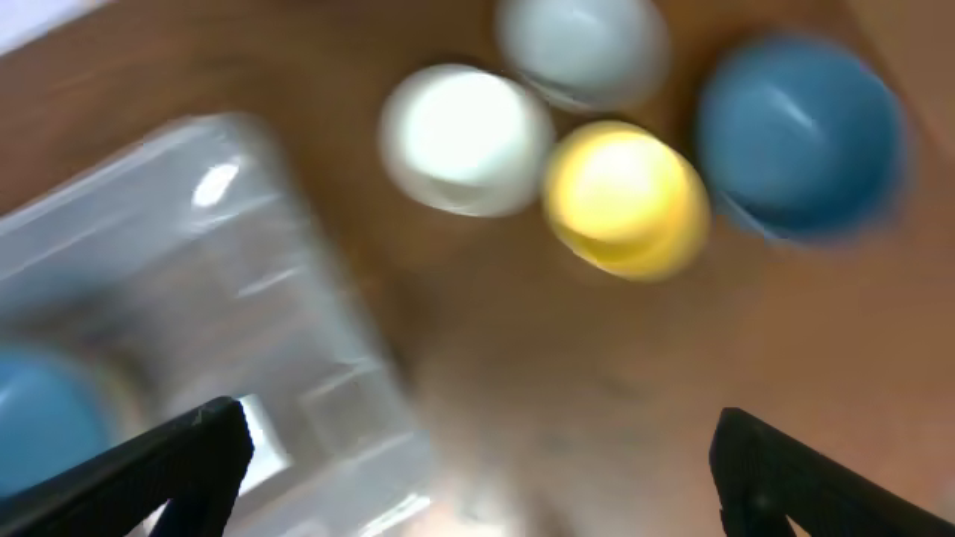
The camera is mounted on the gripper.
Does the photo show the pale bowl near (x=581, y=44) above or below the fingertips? above
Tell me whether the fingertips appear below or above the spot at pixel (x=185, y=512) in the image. above
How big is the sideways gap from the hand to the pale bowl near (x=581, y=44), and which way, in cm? right 9.6 cm
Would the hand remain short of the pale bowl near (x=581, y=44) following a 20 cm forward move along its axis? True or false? true
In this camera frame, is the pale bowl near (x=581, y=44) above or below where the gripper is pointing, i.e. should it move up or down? up
